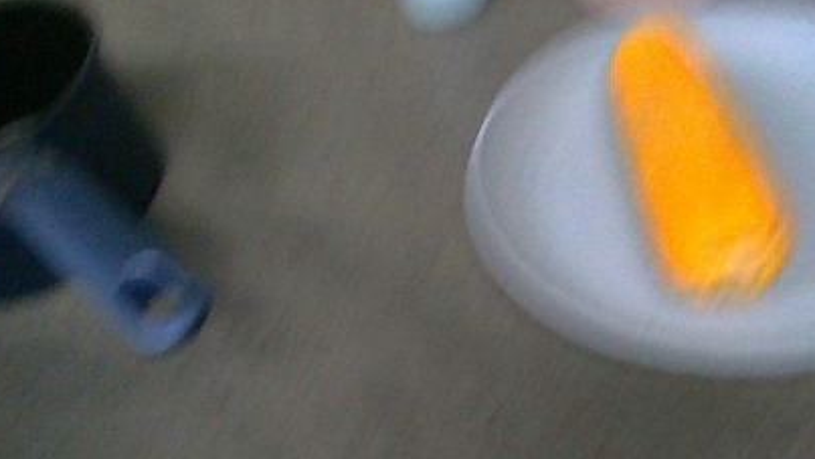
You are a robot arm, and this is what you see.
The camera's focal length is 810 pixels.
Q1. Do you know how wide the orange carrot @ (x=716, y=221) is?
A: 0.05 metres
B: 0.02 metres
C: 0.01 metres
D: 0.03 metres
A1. A: 0.05 metres

